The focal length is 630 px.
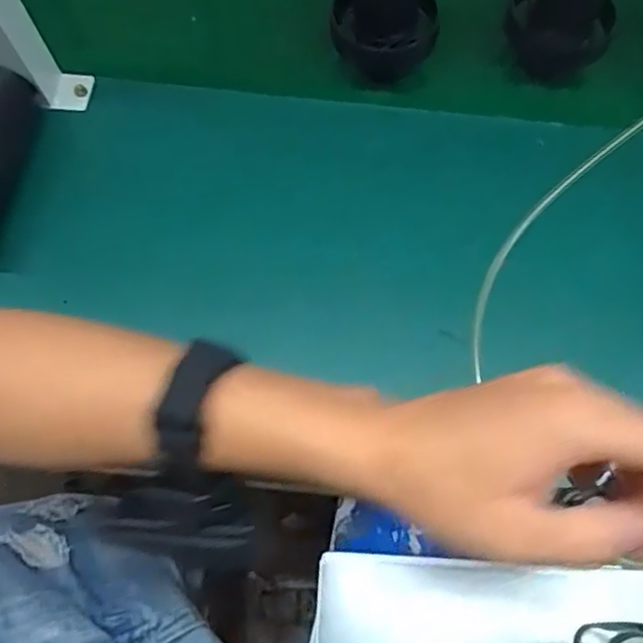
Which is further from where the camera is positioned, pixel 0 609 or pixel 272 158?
pixel 272 158

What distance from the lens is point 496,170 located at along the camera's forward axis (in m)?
0.583

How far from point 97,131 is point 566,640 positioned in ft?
1.752

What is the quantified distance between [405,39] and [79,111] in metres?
0.305

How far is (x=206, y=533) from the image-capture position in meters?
0.974

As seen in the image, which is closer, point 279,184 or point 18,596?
point 18,596

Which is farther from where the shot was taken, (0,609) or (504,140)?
(504,140)

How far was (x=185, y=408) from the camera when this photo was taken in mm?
277

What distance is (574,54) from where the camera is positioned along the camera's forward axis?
56.3 centimetres

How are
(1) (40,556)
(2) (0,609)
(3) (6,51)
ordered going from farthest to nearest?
(3) (6,51) → (1) (40,556) → (2) (0,609)

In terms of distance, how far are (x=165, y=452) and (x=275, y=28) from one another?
2.092ft

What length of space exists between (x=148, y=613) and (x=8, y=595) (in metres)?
0.101

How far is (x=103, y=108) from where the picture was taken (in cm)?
58.4

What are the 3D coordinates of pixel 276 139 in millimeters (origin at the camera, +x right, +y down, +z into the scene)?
(-42, -173, 593)

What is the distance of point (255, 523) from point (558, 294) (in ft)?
2.112

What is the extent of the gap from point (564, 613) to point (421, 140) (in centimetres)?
41.9

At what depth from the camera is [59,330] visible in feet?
1.025

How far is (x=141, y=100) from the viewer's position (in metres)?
0.583

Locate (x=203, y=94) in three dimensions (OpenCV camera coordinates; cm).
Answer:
(-11.0, -21.2, 58.8)

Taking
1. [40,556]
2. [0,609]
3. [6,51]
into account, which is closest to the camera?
[0,609]

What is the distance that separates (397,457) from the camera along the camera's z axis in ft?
0.811

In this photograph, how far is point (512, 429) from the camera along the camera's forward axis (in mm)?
235

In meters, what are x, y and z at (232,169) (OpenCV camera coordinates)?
(-0.084, -0.144, 0.598)
